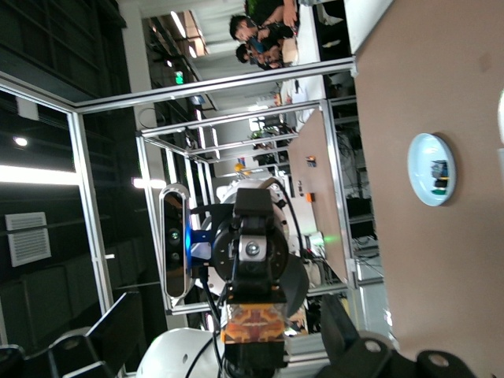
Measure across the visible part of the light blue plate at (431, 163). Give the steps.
Real size ≈ 18.0 cm
Opposite edges: (431, 135), (431, 205)
Apparent size = 205 - 135 = 70 px
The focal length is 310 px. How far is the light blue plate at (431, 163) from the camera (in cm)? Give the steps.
Distance = focal length * real size / apparent size = 310 * 18.0 / 70 = 79.7 cm
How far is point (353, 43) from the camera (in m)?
1.19
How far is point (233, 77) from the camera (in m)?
1.25
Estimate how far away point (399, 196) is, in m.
1.00
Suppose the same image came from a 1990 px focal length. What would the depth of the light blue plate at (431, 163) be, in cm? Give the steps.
Distance = focal length * real size / apparent size = 1990 * 18.0 / 70 = 511.7 cm
